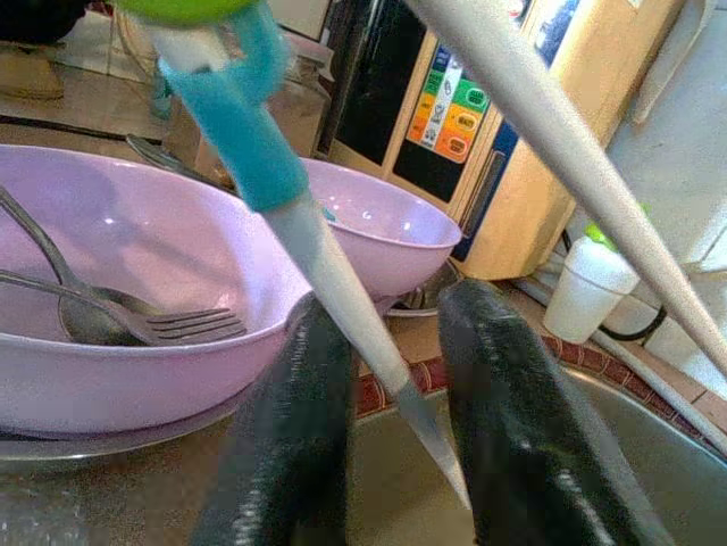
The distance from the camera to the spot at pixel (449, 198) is 14 in.
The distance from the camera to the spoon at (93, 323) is 6 in.
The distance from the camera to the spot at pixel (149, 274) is 8 in.
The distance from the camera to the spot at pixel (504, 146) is 13 in.
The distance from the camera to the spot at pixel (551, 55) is 12 in.
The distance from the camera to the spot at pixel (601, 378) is 14 in.
